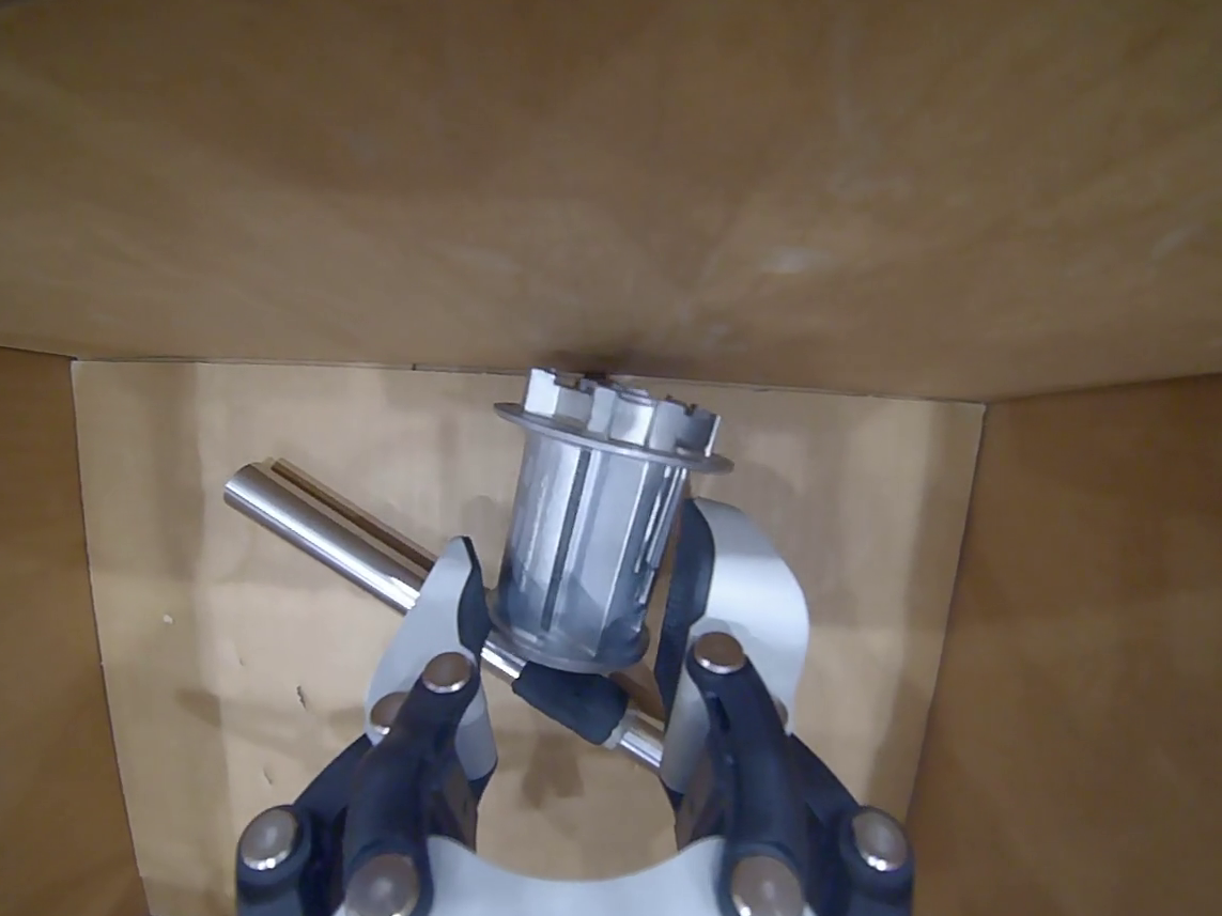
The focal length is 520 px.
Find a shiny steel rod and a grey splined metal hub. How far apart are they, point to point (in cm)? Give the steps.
Shiny steel rod: at (323, 517), depth ≈ 15.4 cm
Grey splined metal hub: at (597, 517), depth ≈ 11.3 cm
Gap across the image ≈ 8.1 cm
Depth gap = 15.4 - 11.3 = 4.1 cm
Straight-line distance = sqrt(gap across the image^2 + depth gap^2) = sqrt(8.1^2 + 4.1^2) = 9.1 cm
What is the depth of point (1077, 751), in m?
0.114
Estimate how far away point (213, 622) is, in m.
0.172
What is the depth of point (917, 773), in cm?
17.3
